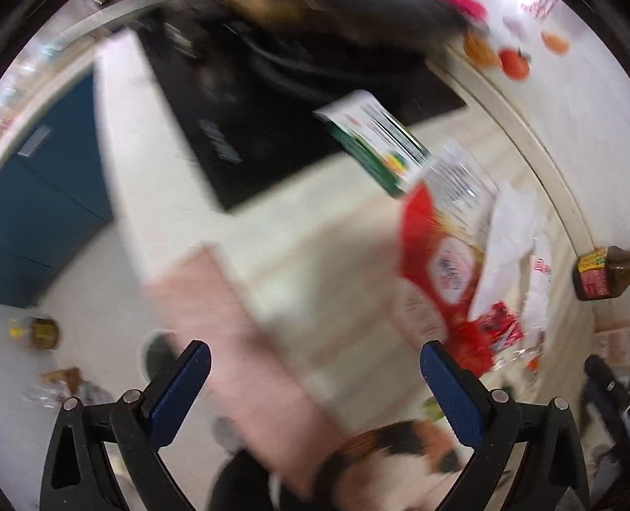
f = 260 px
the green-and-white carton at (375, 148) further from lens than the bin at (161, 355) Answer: no
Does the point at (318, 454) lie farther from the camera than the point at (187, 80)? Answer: no
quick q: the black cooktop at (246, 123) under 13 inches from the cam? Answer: yes
